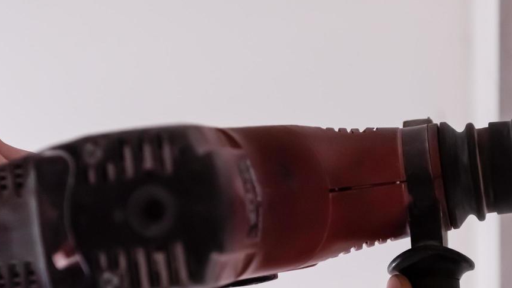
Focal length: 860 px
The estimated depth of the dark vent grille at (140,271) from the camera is 37.7cm.
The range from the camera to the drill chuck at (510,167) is 45.0cm.
